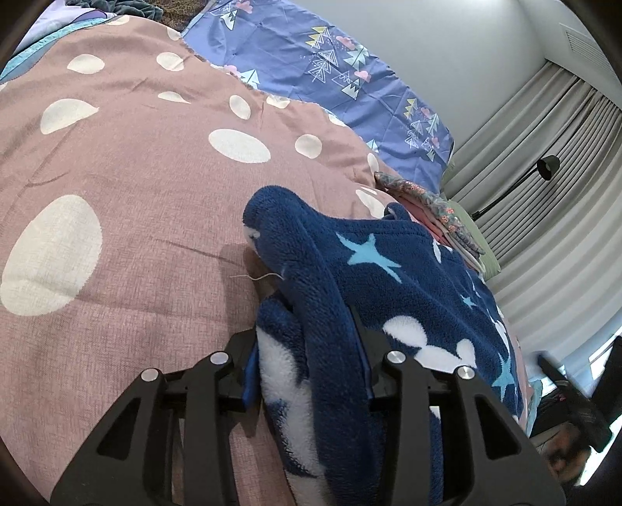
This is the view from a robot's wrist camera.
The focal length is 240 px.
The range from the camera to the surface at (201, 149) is 17.0 cm.
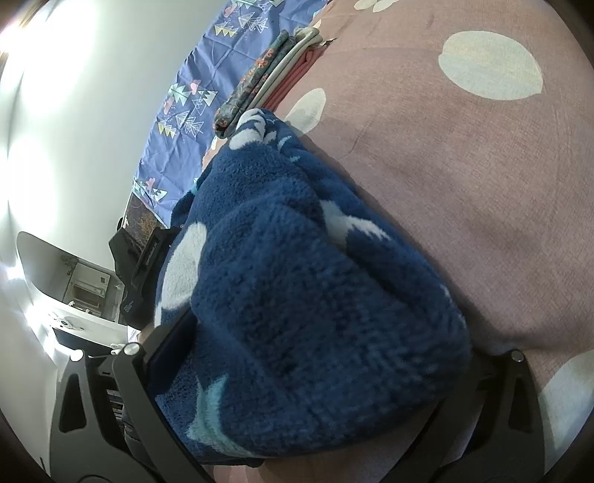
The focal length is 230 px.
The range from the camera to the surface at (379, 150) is 12.2 cm.
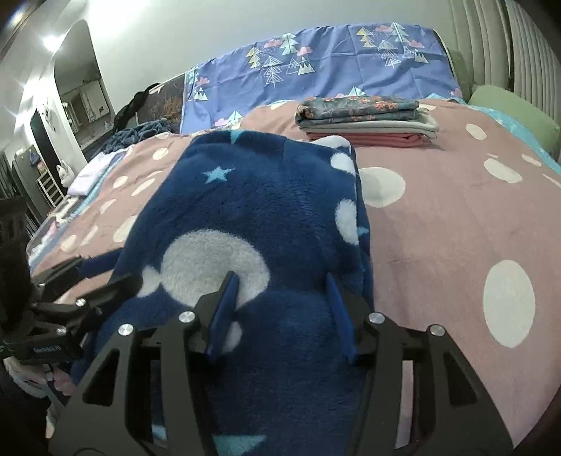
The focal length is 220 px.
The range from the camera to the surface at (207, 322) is 7.6 cm.
